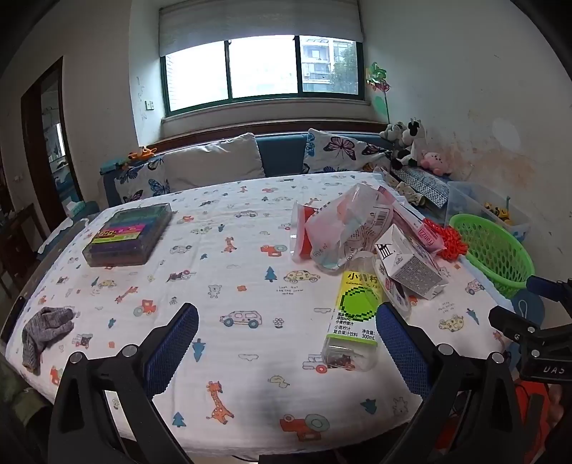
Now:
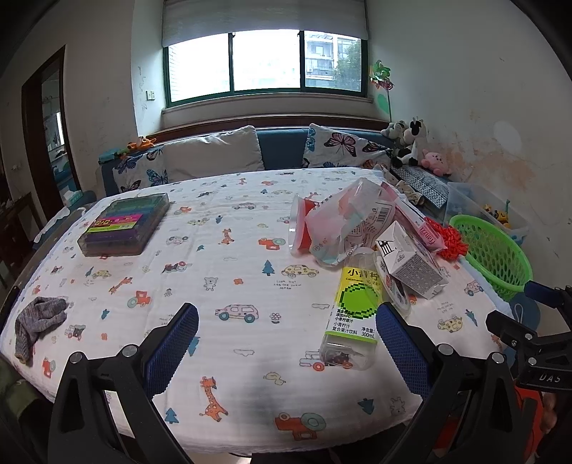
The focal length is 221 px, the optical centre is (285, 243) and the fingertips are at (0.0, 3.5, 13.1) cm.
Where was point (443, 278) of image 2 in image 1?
[443, 278]
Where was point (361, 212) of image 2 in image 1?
[359, 217]
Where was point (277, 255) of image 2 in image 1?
[279, 261]
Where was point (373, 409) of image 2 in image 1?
[375, 409]
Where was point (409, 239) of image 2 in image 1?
[408, 242]
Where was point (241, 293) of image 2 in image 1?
[245, 300]
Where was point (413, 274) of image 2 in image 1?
[412, 276]
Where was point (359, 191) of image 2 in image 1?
[356, 196]
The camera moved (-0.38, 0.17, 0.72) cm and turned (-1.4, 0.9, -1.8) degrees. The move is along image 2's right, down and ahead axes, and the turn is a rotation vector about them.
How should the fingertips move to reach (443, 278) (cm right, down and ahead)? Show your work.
Match in image 1: (443, 278)
Lens distortion: too large to triangulate
Depth by eye ≈ 23.4 cm
Right of the camera ≈ 20.9 cm
Down from the camera ≈ 4.7 cm
From the fingertips = (right, down, depth) - fingertips = (20.9, 4.7, 23.4) - (0.0, 3.5, 13.1) = (20.9, 1.2, 10.3) cm
Would closing now pinch that exact spot? no
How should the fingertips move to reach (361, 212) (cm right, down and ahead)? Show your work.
Match in image 1: (359, 217)
Lens distortion: small
With the camera's turn undone = (359, 217) rotated by (1.4, -0.9, 1.8) degrees = (356, 214)
Shift in x = 356 - 361 = -5 px, too small to triangulate
Depth by eye ≈ 25.9 cm
Right of the camera ≈ 9.3 cm
Down from the camera ≈ -3.8 cm
From the fingertips = (right, down, depth) - fingertips = (9.3, -3.8, 25.9) - (0.0, 3.5, 13.1) = (9.3, -7.3, 12.8) cm
Would closing now pinch that exact spot? no
